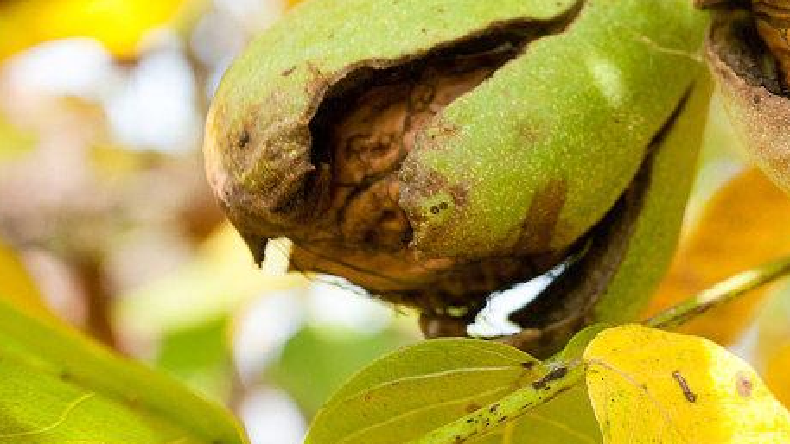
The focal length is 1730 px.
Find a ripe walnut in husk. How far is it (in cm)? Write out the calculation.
Position in the image: (472, 132)
Endpoints: (206, 145), (700, 125)
Apparent span = √((700 - 206)² + (145 - 125)²) = 494 px
True span ≈ 5.5 cm
Distance from the camera = focal length × true span / apparent span = 1730 × 5.5 / 494 = 19.3 cm
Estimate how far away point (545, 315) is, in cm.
20.2
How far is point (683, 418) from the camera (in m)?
0.164
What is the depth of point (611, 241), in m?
0.203
